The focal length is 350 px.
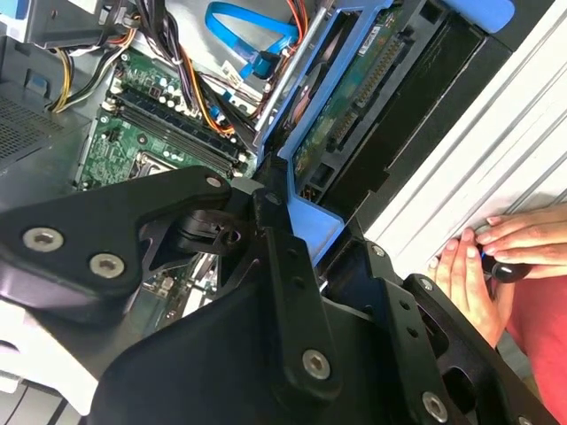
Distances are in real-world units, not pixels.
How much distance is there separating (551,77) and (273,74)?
298 millimetres

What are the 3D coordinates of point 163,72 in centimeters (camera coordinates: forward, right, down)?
(35.4, -12.1, -14.0)

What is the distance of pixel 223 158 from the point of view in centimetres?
38.9

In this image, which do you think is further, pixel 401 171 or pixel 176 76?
pixel 176 76

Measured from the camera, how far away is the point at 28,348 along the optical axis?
0.214 feet

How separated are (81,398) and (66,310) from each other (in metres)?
0.016

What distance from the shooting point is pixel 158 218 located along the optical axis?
0.091 metres

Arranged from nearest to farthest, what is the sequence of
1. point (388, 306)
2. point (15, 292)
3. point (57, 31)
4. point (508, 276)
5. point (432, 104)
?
1. point (15, 292)
2. point (388, 306)
3. point (432, 104)
4. point (57, 31)
5. point (508, 276)

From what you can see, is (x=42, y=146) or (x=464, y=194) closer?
(x=42, y=146)

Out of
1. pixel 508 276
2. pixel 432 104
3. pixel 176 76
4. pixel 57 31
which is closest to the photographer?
pixel 432 104

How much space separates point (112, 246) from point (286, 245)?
0.139 feet

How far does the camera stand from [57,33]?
0.236 m

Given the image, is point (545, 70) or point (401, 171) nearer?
point (401, 171)

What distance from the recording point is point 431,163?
0.414m

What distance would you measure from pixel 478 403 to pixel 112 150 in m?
0.409

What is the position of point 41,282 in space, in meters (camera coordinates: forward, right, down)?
(0.062, -0.043, 0.013)

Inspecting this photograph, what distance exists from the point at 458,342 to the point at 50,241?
110 millimetres

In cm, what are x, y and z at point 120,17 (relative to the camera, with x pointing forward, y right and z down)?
(30.2, -14.1, -16.8)

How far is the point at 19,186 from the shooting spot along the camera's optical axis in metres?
0.307

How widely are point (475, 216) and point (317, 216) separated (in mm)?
387

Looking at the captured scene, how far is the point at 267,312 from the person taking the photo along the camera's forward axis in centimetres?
7.6

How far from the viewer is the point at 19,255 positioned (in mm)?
61

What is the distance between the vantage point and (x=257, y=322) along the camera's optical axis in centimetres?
7.8
